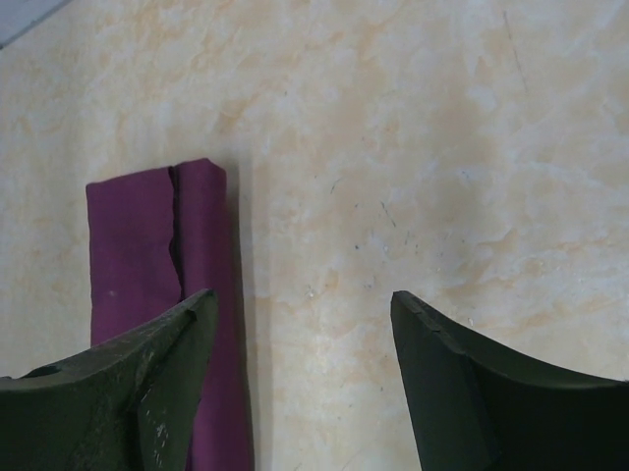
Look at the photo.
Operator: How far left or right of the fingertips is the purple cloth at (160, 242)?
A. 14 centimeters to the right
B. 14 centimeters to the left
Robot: B.
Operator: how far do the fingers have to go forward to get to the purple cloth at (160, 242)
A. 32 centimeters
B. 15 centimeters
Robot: B.
